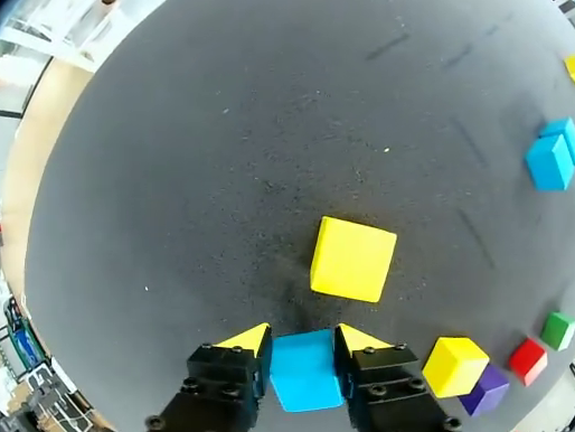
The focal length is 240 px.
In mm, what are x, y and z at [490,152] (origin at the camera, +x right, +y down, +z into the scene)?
(127, -45, 104)

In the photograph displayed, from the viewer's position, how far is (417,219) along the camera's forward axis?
113 millimetres

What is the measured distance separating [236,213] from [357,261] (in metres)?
0.07

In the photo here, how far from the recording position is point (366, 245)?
0.292 ft

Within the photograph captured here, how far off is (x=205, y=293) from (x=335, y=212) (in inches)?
3.46

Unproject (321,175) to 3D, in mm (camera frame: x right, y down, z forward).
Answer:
(17, -21, 118)

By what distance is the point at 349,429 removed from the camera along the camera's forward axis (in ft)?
0.41

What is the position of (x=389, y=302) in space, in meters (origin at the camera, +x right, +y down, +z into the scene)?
(0.058, 0.048, 0.117)

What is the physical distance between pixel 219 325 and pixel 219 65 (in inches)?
6.25

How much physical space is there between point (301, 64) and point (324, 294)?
0.13 m

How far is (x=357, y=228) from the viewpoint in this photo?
8.9cm

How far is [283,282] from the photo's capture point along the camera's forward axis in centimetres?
12.3

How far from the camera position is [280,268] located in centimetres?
12.3

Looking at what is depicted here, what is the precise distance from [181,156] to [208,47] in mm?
76

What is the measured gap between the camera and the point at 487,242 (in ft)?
0.35

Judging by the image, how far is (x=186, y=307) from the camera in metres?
0.13

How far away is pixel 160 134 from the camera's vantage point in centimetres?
12.6

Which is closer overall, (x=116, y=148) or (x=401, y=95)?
(x=401, y=95)

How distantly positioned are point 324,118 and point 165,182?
9.8cm

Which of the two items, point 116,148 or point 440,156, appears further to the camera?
point 116,148
